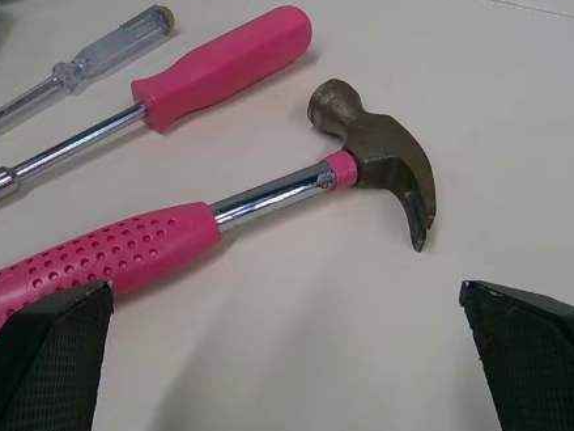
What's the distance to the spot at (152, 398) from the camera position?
127 millimetres.
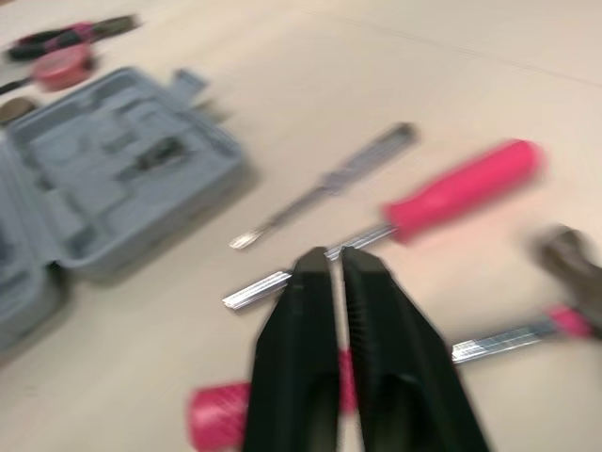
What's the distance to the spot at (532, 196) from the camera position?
173 millimetres.
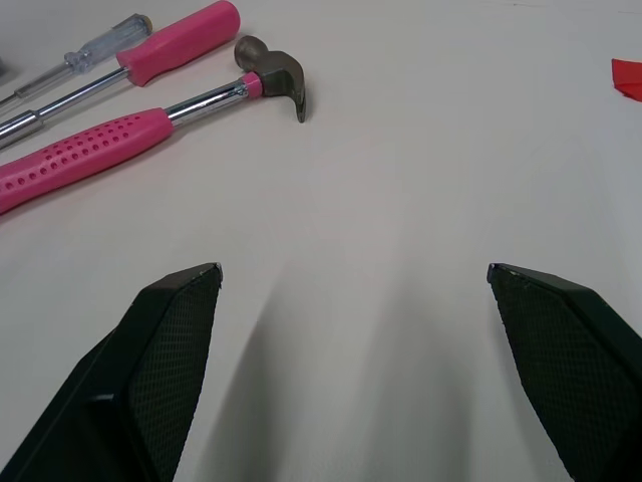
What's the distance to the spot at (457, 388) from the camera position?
105 millimetres.
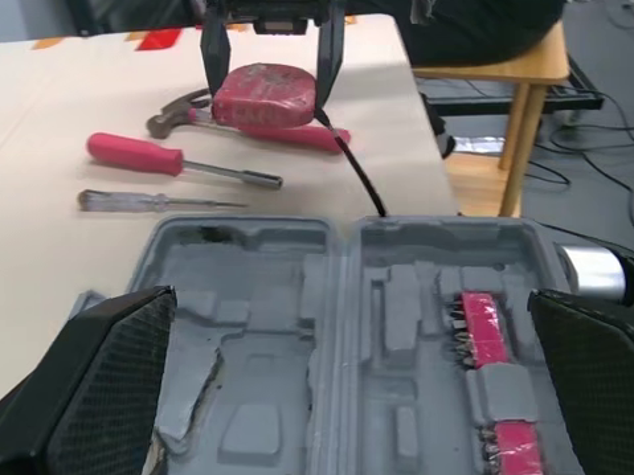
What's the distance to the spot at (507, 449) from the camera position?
223 millimetres.
